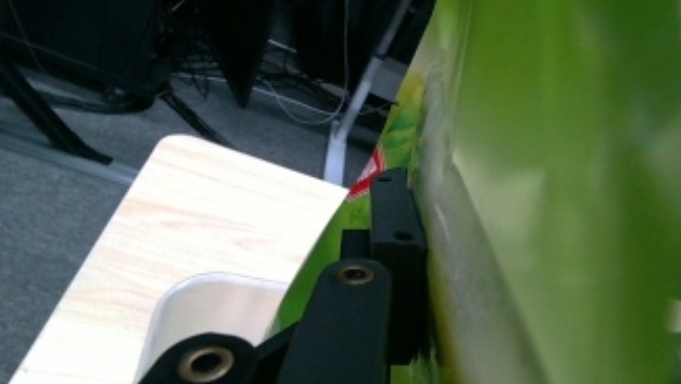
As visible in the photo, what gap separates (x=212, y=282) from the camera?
190 mm

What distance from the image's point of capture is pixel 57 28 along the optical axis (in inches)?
48.71

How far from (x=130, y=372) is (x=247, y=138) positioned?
1.354 meters

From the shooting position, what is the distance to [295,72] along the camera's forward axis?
6.243 feet

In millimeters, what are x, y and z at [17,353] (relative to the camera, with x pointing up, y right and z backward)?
(-276, -545, -803)

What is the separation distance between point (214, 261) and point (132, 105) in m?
1.250

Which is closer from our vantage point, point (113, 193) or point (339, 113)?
point (113, 193)

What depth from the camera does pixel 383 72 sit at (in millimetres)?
1522

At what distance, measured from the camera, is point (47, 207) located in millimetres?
1051

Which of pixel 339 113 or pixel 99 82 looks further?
pixel 339 113

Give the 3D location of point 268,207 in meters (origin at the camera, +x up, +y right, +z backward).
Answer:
(-0.013, -0.058, -0.379)

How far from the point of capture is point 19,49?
125.1cm

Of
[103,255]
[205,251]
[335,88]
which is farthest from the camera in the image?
[335,88]

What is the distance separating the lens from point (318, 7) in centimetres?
167.9

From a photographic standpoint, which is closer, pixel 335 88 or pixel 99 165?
pixel 99 165

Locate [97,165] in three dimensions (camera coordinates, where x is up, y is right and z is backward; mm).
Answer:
(65, -614, -1203)

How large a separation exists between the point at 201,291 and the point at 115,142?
1.244m

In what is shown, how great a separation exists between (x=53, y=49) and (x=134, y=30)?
21.6cm

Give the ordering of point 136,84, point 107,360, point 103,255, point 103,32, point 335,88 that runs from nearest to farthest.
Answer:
point 107,360 < point 103,255 < point 103,32 < point 136,84 < point 335,88

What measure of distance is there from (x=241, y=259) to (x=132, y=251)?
68mm

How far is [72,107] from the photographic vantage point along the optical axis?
4.279ft

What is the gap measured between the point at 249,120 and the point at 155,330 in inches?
59.77

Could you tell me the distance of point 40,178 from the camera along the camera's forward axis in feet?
3.629
